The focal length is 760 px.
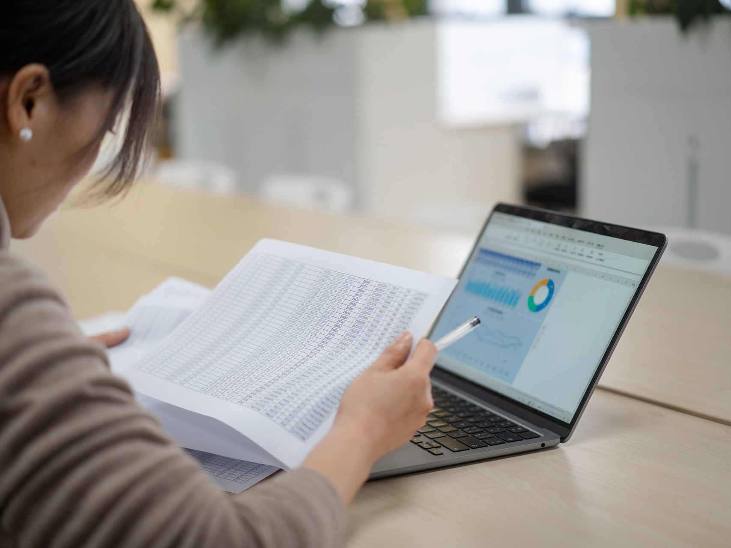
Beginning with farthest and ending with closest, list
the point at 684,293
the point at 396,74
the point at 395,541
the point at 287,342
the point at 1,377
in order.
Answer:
the point at 396,74, the point at 684,293, the point at 287,342, the point at 395,541, the point at 1,377

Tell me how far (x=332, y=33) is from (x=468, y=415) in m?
3.28

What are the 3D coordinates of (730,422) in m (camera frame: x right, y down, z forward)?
(0.39, 0.16, 0.83)

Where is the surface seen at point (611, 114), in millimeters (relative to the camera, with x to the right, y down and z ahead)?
(818, -533, 2538)

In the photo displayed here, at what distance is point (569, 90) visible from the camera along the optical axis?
491 centimetres

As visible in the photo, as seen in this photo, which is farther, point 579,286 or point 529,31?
point 529,31

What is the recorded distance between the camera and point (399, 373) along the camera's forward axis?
64cm

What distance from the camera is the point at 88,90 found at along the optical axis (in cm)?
59

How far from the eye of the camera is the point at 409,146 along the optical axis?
3.92 metres

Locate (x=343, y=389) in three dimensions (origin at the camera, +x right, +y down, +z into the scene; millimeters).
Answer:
(-19, 100, 654)

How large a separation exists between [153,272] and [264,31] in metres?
2.71

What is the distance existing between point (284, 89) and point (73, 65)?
3599mm

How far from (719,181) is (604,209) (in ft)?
1.33

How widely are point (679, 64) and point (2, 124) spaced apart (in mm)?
2233

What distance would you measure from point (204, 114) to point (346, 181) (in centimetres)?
120

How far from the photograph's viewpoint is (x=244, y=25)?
158 inches

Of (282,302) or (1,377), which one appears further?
(282,302)

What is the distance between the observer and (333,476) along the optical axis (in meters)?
0.56

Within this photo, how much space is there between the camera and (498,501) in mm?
667

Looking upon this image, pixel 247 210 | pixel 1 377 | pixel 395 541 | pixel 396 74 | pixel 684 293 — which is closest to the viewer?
pixel 1 377

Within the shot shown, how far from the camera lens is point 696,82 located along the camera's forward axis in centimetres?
232

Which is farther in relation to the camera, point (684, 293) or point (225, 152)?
point (225, 152)

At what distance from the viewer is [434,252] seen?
1.59m
